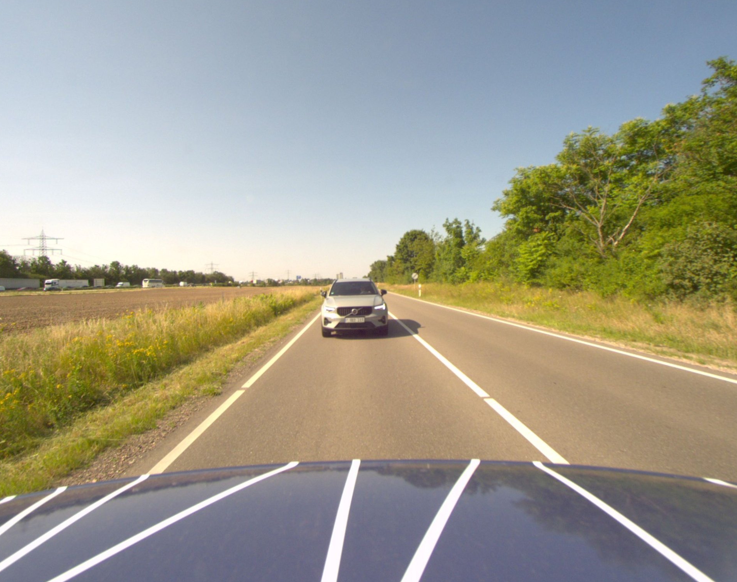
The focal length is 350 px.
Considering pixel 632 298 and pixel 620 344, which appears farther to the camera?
pixel 632 298

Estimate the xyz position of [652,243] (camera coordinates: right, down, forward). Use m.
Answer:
(9.16, -1.52, 11.67)

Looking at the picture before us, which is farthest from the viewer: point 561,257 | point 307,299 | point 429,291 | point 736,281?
point 307,299

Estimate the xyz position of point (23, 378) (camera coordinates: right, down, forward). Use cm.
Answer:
(-548, 138, 542)

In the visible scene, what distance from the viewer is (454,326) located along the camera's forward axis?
12210 millimetres

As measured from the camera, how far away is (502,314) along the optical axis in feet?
51.4

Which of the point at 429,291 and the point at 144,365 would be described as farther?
the point at 429,291

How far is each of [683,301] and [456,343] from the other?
22.0ft

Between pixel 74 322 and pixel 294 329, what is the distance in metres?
9.62

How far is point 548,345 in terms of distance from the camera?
27.9 feet

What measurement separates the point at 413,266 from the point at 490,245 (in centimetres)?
2726

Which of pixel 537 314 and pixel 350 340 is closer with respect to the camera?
pixel 350 340

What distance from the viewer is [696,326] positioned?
8.61 metres

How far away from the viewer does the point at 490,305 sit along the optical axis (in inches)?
763

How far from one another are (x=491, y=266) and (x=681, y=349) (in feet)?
58.6

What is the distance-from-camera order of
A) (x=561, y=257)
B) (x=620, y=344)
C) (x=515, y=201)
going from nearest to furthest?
(x=620, y=344) → (x=561, y=257) → (x=515, y=201)

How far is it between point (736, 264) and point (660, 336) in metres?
2.85

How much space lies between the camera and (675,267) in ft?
33.0

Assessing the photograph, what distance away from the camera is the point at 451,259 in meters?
31.1

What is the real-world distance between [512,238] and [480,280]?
6651 mm

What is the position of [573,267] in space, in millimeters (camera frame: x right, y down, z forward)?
(8535, -975, 15035)

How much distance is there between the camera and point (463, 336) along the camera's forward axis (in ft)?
33.0

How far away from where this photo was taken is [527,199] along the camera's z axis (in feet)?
62.4
